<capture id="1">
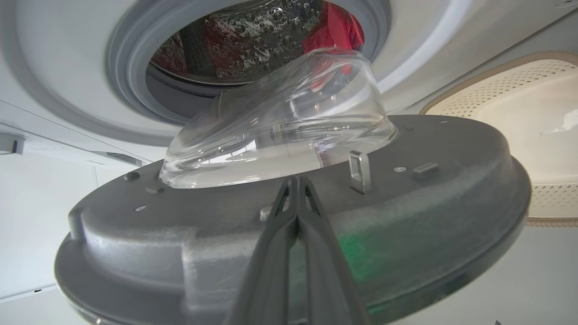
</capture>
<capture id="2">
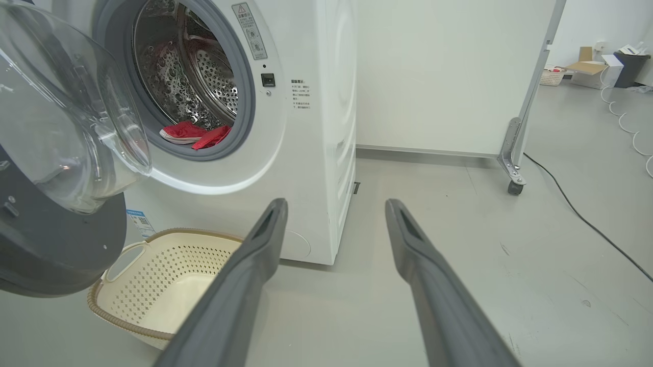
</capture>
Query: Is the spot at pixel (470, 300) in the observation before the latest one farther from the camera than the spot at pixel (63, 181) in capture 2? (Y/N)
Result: Y
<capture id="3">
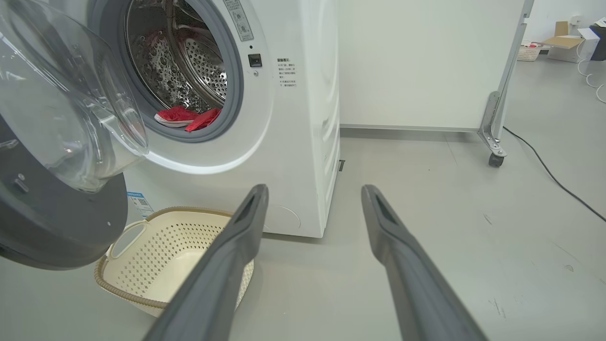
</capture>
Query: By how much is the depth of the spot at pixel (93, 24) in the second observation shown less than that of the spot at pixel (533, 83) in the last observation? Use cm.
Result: 102.8
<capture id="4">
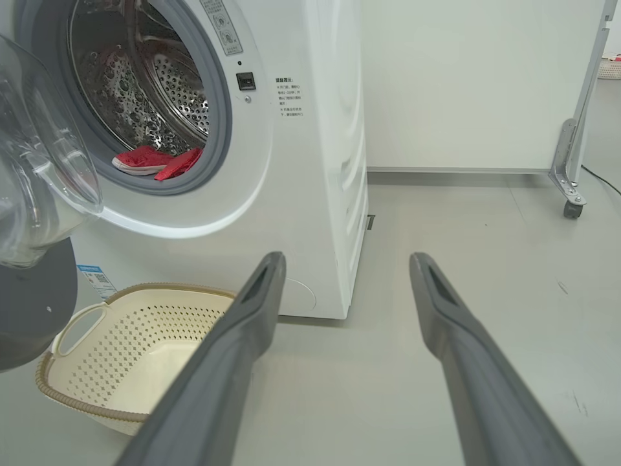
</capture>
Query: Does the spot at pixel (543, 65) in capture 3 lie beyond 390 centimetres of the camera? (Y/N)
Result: N
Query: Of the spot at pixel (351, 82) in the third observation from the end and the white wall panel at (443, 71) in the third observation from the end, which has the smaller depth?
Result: spot at pixel (351, 82) in the third observation from the end
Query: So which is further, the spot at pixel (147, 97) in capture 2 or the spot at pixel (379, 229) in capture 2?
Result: spot at pixel (379, 229) in capture 2
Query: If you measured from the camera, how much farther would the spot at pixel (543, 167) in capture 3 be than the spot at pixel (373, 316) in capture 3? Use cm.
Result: 30.8
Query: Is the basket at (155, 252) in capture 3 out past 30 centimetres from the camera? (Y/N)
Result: Y
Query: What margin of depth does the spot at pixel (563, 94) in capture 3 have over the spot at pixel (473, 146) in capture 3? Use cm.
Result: 34.8
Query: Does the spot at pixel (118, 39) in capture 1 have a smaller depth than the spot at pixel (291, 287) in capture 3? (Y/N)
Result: Y
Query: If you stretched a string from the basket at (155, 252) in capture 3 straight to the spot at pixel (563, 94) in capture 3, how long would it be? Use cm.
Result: 199.6
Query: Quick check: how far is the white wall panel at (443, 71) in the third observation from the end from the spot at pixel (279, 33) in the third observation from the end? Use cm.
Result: 65.6
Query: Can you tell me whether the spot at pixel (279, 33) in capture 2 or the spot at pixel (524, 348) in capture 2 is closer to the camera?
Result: spot at pixel (279, 33) in capture 2
